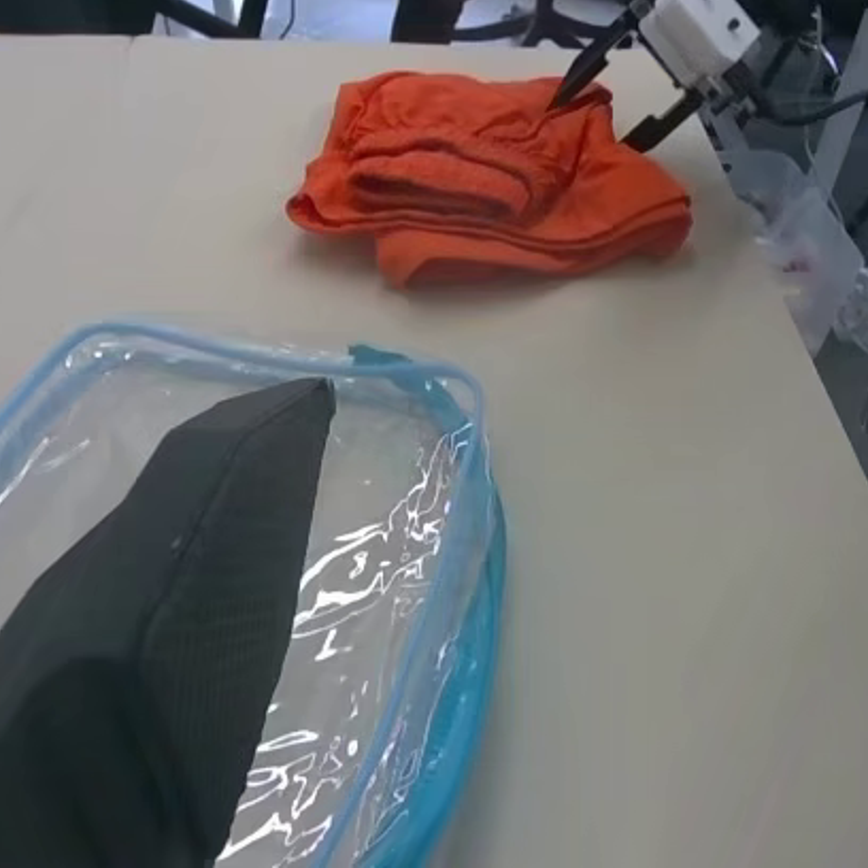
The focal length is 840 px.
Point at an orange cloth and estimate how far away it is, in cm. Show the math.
Pixel: (471, 181)
Endpoints: (303, 186), (653, 162)
Apparent span = sqrt((653 - 303)**2 + (186 - 162)**2) = 351 px
Actual span ~ 18.5 cm
Depth = focal length * actual span / apparent span = 840 * 18.5 / 351 = 44.3 cm
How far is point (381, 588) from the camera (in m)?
0.268
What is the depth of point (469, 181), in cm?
42.0
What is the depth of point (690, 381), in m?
0.359
